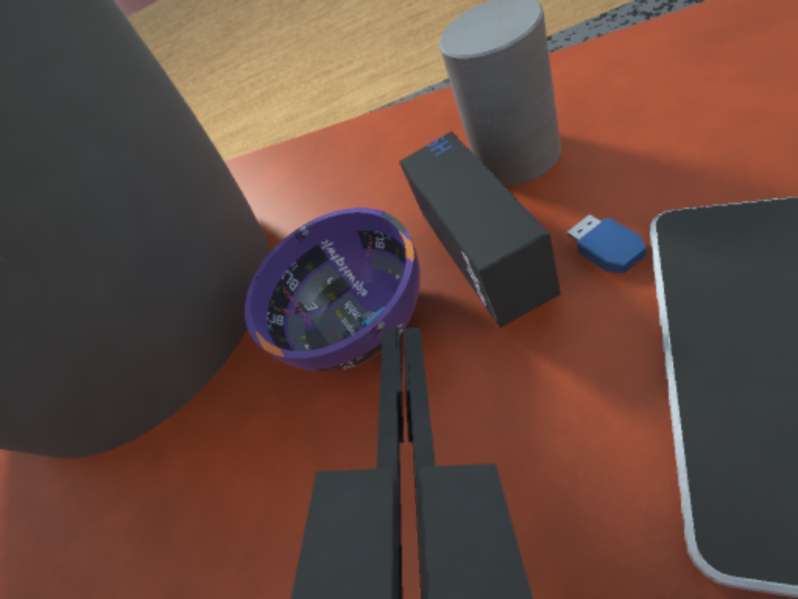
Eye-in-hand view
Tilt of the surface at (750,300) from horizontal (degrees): 0
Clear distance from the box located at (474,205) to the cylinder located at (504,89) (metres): 0.01
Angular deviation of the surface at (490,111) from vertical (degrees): 0
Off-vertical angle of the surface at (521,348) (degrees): 90
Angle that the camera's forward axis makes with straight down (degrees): 42
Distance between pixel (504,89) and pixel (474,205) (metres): 0.06
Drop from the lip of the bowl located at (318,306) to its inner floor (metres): 0.04
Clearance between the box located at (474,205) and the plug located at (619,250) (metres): 0.02
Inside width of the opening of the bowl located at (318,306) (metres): 0.08
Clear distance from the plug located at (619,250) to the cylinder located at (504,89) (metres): 0.05
